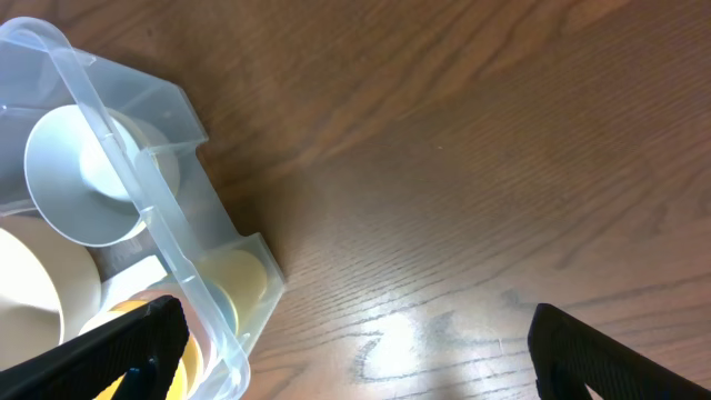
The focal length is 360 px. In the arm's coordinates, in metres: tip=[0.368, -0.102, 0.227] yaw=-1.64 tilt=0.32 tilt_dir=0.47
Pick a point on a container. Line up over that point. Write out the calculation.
Container: pixel (33, 88)
Spot straight below the gripper: (397, 196)
Offset right in the picture ≈ -0.275 m
Offset up in the picture ≈ 0.088 m
Picture right, in the arm's axes = (cos(yaw), sin(yaw)) = (cos(-1.64), sin(-1.64)) = (-0.069, -0.998)
Picture up, in the arm's axes = (-sin(yaw), cos(yaw)) = (0.998, -0.069)
Move = offset right · picture right + offset up · picture up = -0.275 · (-0.069, -0.998) + 0.088 · (0.998, -0.069) = (0.107, 0.268) m
New position = tip + move = (0.368, -0.102) + (0.107, 0.268) = (0.475, 0.166) m
Distance to move = √(0.107² + 0.268²) = 0.289 m
Lined up before the move (within 0.02 m)? 0.289 ≥ 0.02, so no
